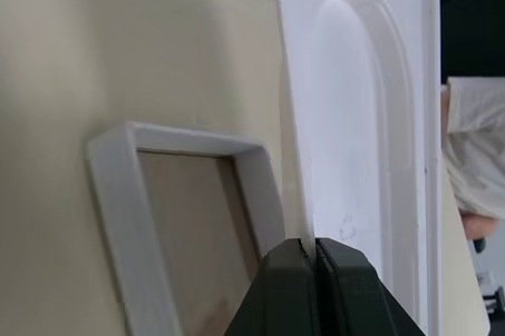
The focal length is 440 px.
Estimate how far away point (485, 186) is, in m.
1.06
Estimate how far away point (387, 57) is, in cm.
15.6
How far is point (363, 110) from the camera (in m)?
0.15
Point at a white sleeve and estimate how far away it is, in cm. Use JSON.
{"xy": [484, 102], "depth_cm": 99.7}
